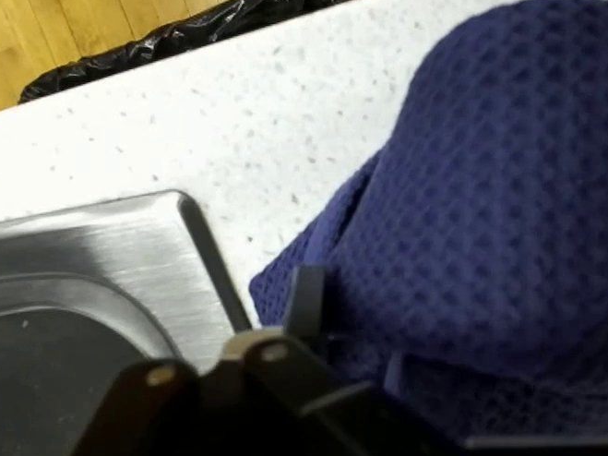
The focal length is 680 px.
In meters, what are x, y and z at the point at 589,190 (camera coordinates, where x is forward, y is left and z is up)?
(0.121, -0.052, 0.007)

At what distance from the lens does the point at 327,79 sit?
20.0 centimetres

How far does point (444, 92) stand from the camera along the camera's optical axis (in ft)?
0.451

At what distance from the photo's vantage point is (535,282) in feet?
0.392

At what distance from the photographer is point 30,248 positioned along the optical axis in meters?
0.254

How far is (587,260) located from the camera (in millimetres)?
119

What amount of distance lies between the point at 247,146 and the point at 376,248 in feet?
0.293

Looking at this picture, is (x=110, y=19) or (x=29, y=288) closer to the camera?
(x=29, y=288)

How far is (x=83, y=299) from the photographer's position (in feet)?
0.842

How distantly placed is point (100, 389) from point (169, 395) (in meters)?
0.195

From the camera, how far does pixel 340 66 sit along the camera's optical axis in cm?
19.7

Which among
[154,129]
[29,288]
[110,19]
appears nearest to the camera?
[154,129]

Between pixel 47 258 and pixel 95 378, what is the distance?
0.061 m

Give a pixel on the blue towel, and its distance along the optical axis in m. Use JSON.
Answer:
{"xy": [531, 197], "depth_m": 0.122}

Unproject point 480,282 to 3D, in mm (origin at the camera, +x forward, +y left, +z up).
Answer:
(123, -33, -10)

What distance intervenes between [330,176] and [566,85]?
0.096 metres

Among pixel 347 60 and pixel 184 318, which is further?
pixel 184 318

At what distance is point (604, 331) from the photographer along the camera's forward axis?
12.0 centimetres
